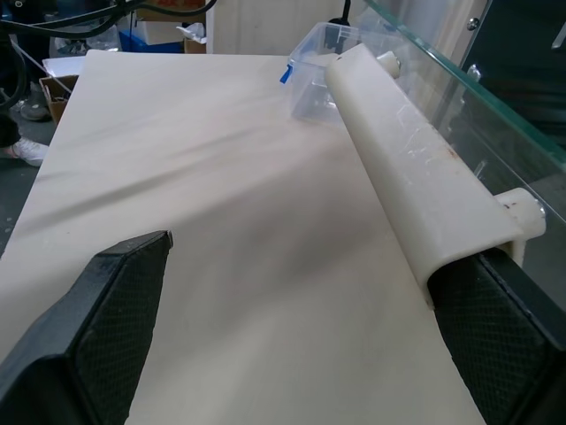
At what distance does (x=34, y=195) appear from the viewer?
0.940 ft

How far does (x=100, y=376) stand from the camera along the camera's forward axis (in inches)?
2.43

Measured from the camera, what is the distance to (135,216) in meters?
0.279

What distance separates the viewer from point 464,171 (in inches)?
3.47

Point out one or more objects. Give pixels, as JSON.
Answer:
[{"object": "clear plastic box", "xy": [322, 57]}]

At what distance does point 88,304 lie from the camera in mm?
62

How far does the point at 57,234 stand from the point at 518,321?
28.6 cm

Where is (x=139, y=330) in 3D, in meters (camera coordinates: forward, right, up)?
(0.077, -0.031, -0.026)

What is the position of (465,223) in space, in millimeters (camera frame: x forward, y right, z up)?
(77, 41, -2)

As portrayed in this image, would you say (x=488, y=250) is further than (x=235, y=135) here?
No

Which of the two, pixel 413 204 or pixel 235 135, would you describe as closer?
pixel 413 204

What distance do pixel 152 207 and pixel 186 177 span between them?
0.048 meters

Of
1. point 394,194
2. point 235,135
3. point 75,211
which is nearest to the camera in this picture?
point 394,194

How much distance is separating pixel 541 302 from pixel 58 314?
0.280 feet

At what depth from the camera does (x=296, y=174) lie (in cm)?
33.4

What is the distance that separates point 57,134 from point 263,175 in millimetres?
231

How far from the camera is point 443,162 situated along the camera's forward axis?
93 millimetres

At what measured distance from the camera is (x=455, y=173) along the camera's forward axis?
88 mm
